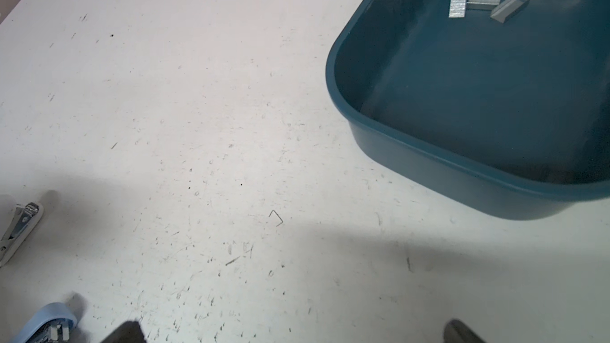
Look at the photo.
Would the centre of the photo get closer to the white stapler near (2, 233) if the white stapler near (2, 233) were nudged slightly rightward? Answer: yes
If you swept your gaze across the photo from one side edge to the other, which edge, right or left, should you start from to reach the white stapler near (2, 233) as early as possible? Answer: left
